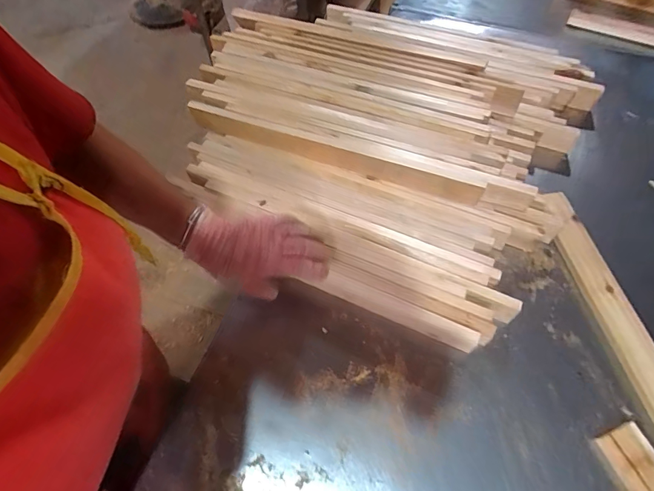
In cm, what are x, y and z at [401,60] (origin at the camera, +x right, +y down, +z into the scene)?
(13.6, -33.6, 71.0)

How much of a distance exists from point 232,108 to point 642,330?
0.70 meters

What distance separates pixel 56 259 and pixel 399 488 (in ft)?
1.45

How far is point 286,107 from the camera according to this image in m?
0.66

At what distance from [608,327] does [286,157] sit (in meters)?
0.55

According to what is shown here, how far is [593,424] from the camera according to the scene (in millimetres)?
485

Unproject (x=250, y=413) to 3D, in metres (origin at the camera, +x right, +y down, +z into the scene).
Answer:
(-0.099, 0.216, 0.502)

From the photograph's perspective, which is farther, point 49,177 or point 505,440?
point 505,440

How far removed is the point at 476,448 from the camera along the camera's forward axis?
1.597 feet

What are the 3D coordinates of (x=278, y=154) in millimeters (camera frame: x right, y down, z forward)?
(-83, -157, 675)

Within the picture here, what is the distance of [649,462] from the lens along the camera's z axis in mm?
455

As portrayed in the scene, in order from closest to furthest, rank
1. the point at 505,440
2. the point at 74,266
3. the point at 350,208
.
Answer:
the point at 74,266 → the point at 505,440 → the point at 350,208

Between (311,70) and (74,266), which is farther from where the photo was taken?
(311,70)

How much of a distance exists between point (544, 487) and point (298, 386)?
0.32m

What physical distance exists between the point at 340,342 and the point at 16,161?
421 mm

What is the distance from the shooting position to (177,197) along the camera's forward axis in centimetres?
47.0

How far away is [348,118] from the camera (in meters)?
0.64

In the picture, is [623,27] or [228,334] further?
[623,27]

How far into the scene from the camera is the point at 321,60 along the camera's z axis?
0.72 m

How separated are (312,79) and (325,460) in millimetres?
601

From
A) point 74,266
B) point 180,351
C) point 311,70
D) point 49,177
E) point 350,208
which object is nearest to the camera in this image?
point 74,266

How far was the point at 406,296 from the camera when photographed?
0.53 m

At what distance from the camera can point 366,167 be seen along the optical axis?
2.034 ft
